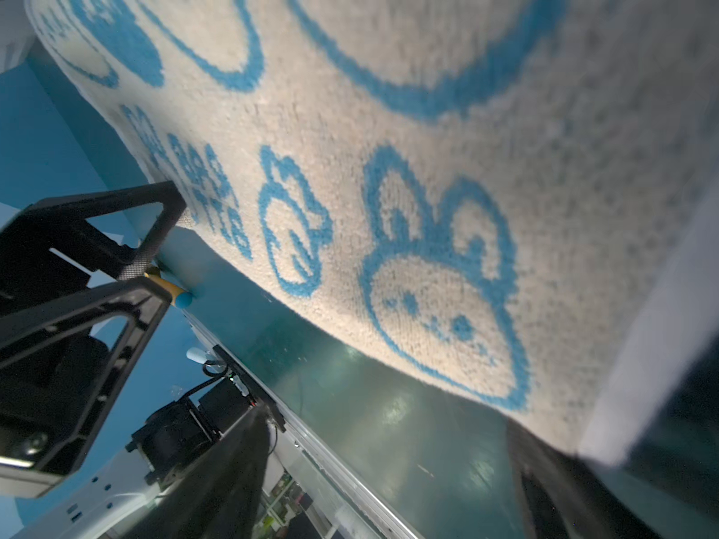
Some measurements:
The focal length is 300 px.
### To point the jaws dead-on at the towel @ [389, 131], how much should they move horizontally and vertically in the gripper's own frame?
(A) right 0 cm, then up 8 cm
(B) right 0 cm, then down 8 cm
(A)

### Camera distance of the towel @ [389, 131]?
(A) 13 cm
(B) 29 cm
(C) 6 cm
(D) 62 cm
(C)

